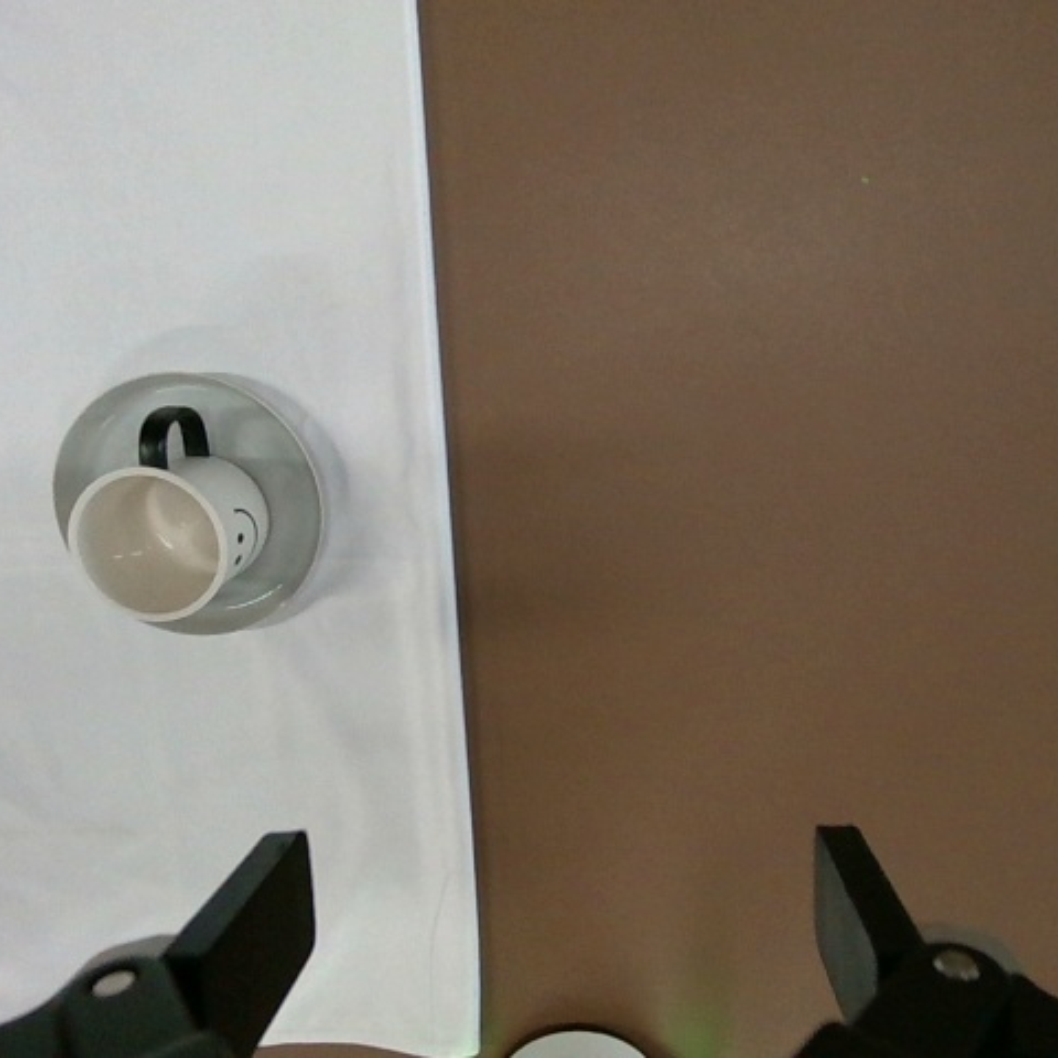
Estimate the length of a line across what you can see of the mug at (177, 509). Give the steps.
Actual span ~ 11.1 cm
Edges: (95, 587), (228, 461)
Span in the image = sqrt((228 - 95)**2 + (587 - 461)**2) = 183 px
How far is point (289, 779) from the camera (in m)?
0.647
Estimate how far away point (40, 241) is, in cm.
56.0
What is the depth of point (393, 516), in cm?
60.2
